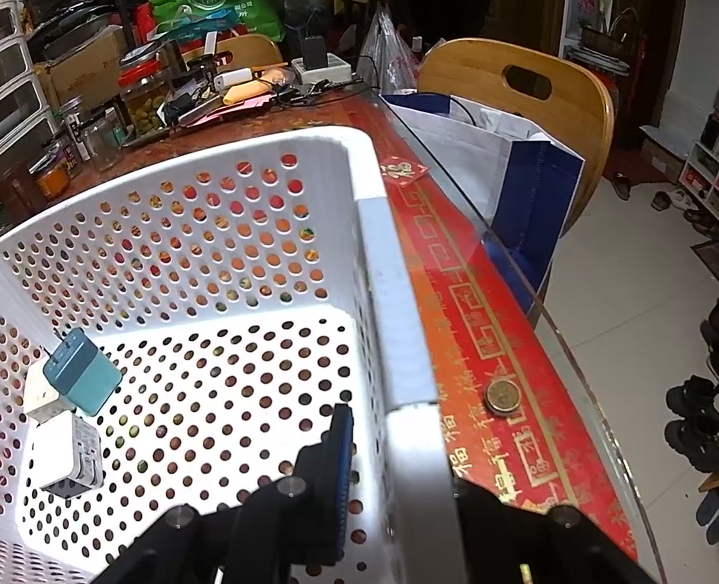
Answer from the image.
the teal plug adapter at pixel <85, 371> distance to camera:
0.19 meters
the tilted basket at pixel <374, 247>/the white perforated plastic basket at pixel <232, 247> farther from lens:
the white perforated plastic basket
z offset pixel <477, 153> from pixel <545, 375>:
0.27 meters
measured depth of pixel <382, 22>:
0.69 meters
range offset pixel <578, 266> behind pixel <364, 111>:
0.82 meters
